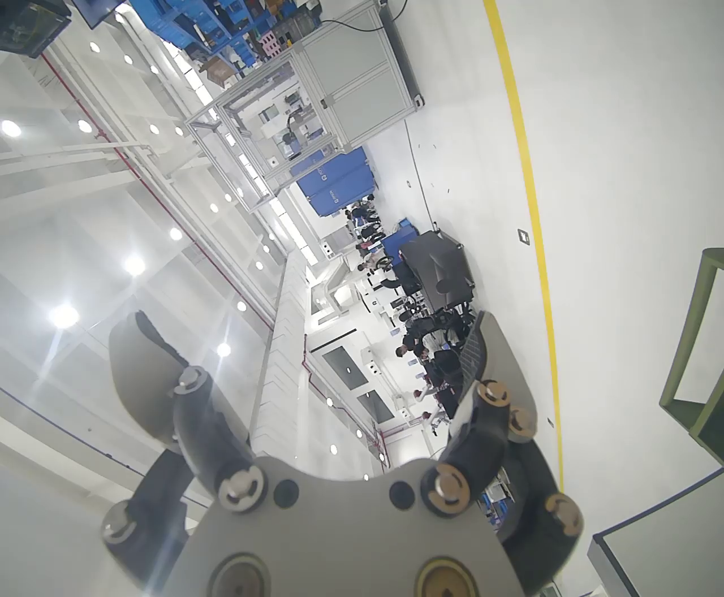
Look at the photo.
Can you tell me whether point [396, 369] or point [328, 34] is closer to the camera?
1. point [328, 34]
2. point [396, 369]
Answer: 1.
Tell me if point [362, 90] is beyond 4 meters from the camera.
1. No
2. Yes
Answer: 1.
Report the depth value at point [315, 339].
1. 14.39 meters
2. 7.07 meters
Answer: 2.
Say which is more distant from the camera: point [352, 370] or point [554, 178].
1. point [352, 370]
2. point [554, 178]
Answer: 1.
How far off is point [328, 34] from point [554, 178]?
1. 1.92 meters
2. 3.63 meters
Answer: 1.
